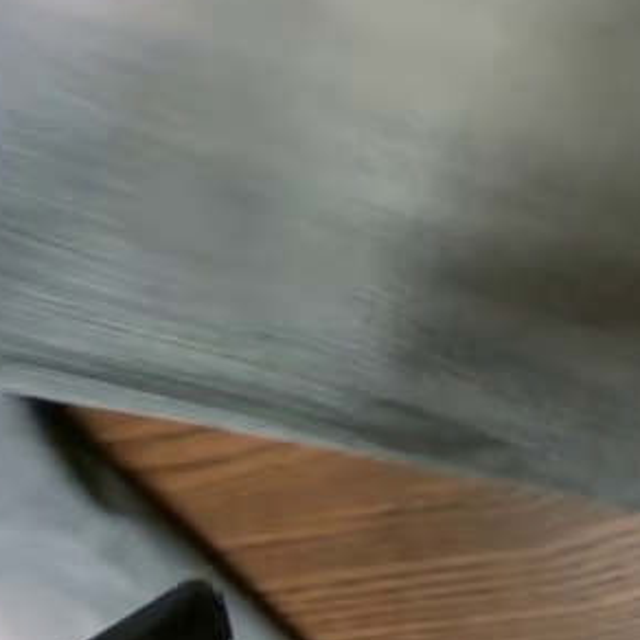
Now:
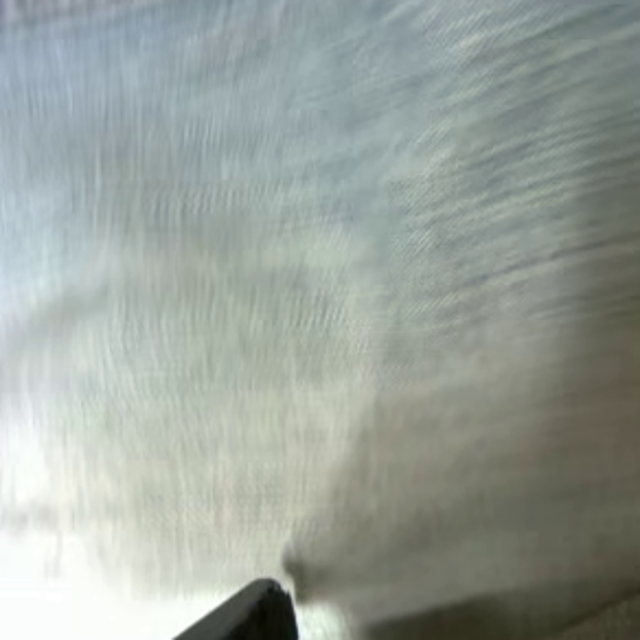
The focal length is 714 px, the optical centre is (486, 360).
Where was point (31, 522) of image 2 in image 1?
out of view
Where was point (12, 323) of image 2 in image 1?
out of view
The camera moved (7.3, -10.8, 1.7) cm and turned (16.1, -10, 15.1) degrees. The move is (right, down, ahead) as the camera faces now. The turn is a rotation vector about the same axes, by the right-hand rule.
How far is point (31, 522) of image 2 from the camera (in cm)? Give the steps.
Same point in image 1: out of view, so can't triangulate
Estimated depth ≈ 12.8 cm
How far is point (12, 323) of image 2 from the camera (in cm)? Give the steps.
Same point in image 1: out of view, so can't triangulate
Estimated depth ≈ 12.0 cm
